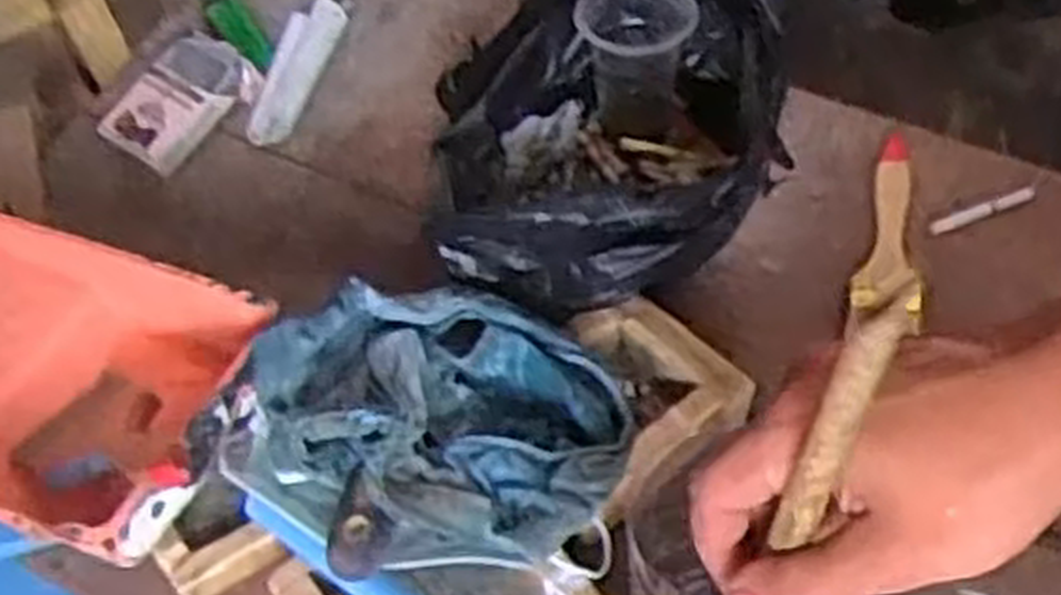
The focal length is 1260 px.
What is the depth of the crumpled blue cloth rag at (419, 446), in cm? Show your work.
Edge pixels: (248, 427), (637, 429)
Real span ~ 19.8 cm
Span in pixels = sqrt((637 - 248)**2 + (429 - 427)**2) = 389 px
Depth = focal length * real span / span in pixels = 1260 * 19.8 / 389 = 64.1 cm
